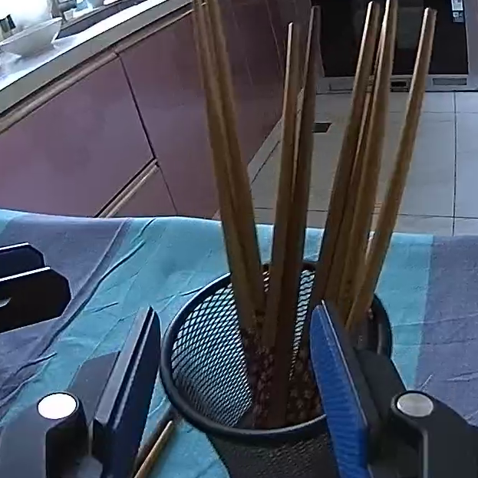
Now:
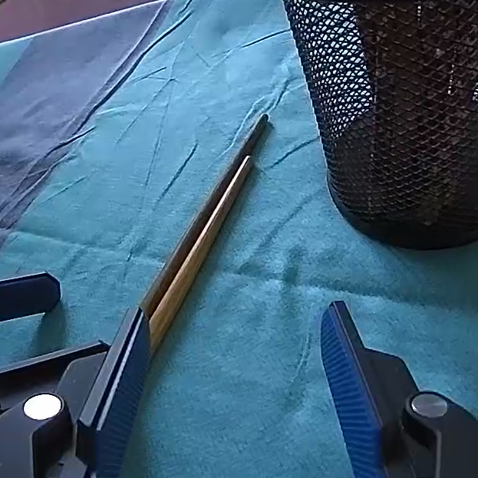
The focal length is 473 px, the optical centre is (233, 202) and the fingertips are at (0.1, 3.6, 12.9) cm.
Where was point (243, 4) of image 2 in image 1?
[188, 242]
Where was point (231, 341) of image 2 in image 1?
out of view
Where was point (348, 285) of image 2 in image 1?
out of view
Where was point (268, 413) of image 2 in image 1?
out of view
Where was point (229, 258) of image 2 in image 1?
out of view
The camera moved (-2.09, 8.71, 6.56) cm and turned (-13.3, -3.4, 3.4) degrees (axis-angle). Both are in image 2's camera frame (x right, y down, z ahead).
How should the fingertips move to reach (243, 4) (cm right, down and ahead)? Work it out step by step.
Same point in image 1: (188, 242)
Lens distortion: too large to triangulate
Estimated depth: about 31.7 cm
Right of the camera: about 0.7 cm
Down from the camera: about -14.2 cm
From the fingertips = (right, down, depth) - fingertips = (0.7, -14.2, 31.7) - (0.1, 3.6, 12.9) = (0.6, -17.8, 18.8) cm
Between the fingers? no
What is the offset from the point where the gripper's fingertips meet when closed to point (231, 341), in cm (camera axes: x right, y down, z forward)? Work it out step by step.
Same point in image 1: out of view, so can't triangulate
Estimated depth: about 15.5 cm
Right of the camera = (x - centre x) * depth / focal length = (231 - 233) * 15.5 / 473 = -0.1 cm
Down from the camera = (y - centre y) * depth / focal length = (341 - 202) * 15.5 / 473 = 4.6 cm
From the fingertips = (right, down, depth) - fingertips = (-0.1, 4.6, 15.5) - (0.1, 3.6, 12.9) = (-0.2, 1.0, 2.6) cm
Between the fingers? no
